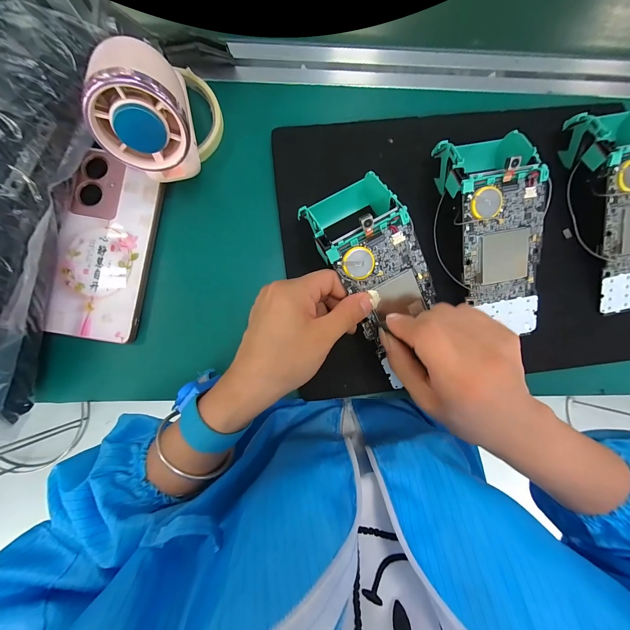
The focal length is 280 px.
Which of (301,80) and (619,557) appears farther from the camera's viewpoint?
(301,80)

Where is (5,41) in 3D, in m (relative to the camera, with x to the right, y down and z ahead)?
(-0.212, -0.187, 0.191)

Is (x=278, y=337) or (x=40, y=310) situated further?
(x=40, y=310)

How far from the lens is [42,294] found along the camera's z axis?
0.221 m

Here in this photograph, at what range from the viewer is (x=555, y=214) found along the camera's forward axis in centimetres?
26.1

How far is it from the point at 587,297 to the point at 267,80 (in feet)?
1.209

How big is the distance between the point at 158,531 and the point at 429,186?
0.327 meters

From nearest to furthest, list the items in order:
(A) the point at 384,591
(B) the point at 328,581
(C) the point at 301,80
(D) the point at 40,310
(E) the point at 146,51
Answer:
(B) the point at 328,581, (A) the point at 384,591, (E) the point at 146,51, (D) the point at 40,310, (C) the point at 301,80

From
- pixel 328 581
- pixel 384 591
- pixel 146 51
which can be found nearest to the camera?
pixel 328 581

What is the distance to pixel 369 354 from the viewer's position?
0.817 feet

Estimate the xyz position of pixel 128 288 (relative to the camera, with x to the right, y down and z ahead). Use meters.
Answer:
(-0.159, -0.022, 0.237)

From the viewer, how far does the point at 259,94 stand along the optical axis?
0.270m

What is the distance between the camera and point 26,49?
19.5cm

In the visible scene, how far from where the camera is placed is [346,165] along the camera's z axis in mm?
251

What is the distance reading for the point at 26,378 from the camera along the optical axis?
8.53 inches

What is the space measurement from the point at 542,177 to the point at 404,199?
3.97 inches

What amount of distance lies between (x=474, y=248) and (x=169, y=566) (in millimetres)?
293

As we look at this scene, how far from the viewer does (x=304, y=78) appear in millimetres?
278

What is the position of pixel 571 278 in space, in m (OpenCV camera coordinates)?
(0.247, -0.036, 0.268)

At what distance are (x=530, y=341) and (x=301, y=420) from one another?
273mm

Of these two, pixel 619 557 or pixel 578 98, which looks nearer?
pixel 619 557

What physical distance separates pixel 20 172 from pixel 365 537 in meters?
0.327

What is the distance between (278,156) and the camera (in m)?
0.251
